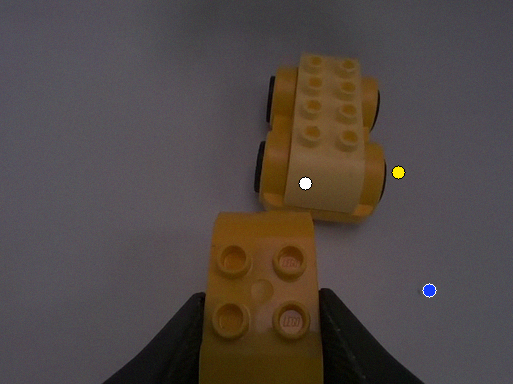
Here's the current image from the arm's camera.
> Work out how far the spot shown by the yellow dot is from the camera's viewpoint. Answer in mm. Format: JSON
{"value_mm": 177}
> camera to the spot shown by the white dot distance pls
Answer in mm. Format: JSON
{"value_mm": 131}
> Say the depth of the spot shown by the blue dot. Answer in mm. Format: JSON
{"value_mm": 145}
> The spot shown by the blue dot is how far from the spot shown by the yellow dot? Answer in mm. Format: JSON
{"value_mm": 66}
